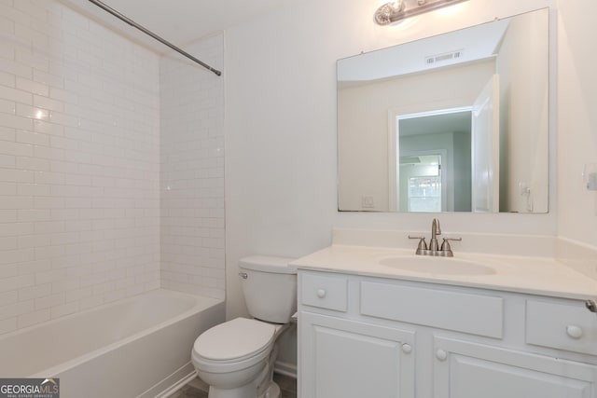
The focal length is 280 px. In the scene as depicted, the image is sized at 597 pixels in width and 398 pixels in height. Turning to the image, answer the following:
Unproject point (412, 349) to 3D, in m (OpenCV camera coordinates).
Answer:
(0.42, 0.55, 1.03)

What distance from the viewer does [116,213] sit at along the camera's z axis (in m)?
2.13

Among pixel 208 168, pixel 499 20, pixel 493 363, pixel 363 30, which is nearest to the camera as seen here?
pixel 493 363

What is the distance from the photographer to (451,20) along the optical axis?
145 cm

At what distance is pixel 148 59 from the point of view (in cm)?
237

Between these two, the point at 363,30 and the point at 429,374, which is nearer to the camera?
the point at 429,374

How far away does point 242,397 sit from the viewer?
142cm

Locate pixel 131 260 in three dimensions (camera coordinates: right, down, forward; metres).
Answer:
(-1.31, 0.49, 2.23)

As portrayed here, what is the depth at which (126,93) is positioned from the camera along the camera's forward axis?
2205mm

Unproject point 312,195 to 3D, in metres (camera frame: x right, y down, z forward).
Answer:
(0.09, -0.02, 1.78)

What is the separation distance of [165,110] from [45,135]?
89 cm

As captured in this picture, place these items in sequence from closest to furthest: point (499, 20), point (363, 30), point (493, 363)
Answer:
point (493, 363) → point (499, 20) → point (363, 30)

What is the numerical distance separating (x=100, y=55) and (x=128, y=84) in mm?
245

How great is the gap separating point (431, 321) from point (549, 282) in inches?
15.2

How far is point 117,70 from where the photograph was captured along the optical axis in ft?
7.02

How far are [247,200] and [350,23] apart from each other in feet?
4.24

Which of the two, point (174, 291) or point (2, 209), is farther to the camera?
point (174, 291)

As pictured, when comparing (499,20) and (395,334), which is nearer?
(395,334)

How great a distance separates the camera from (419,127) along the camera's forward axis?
5.01 ft

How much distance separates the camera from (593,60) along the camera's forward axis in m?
0.97

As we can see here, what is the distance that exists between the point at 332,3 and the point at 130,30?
1.51m

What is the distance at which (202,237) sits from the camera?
222 cm

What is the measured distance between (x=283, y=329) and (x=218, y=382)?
1.53 ft
